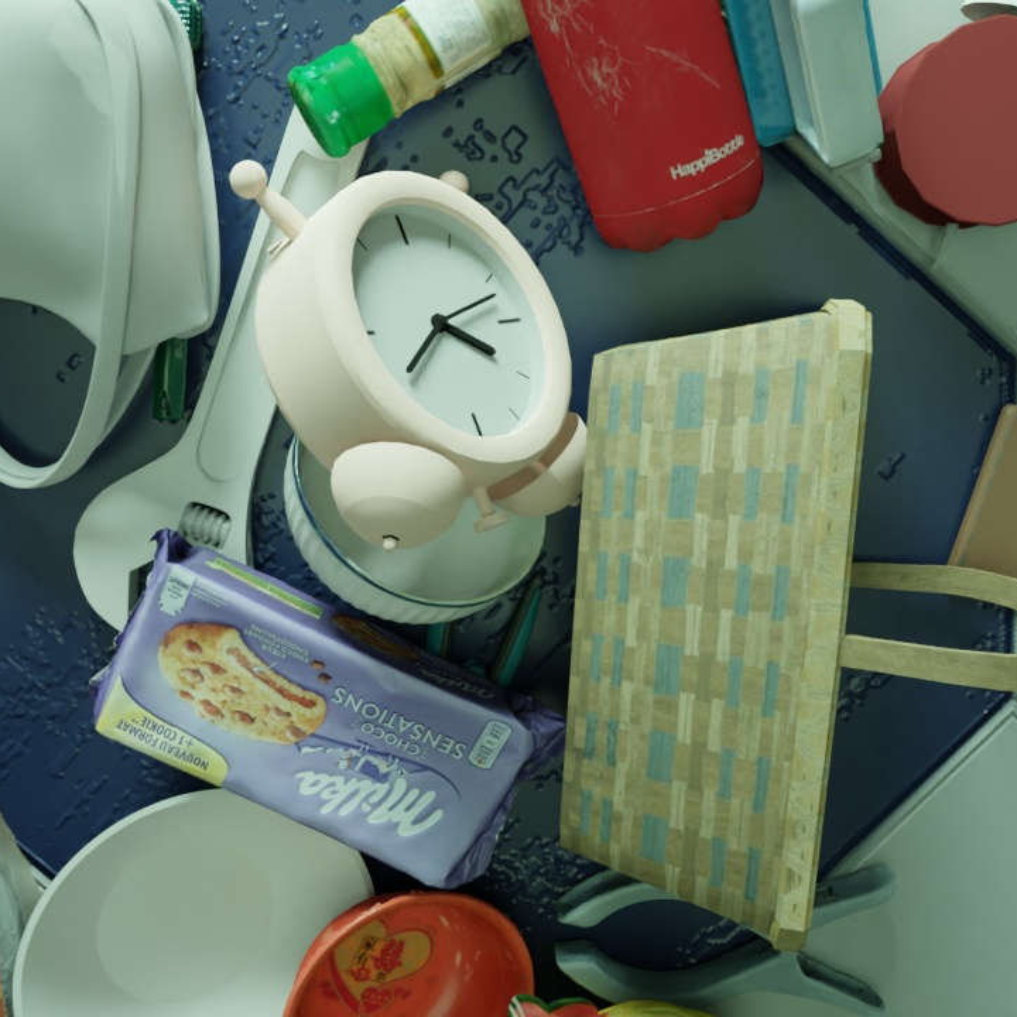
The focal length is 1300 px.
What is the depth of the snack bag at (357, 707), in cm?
59.0
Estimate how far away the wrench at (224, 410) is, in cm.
60.4
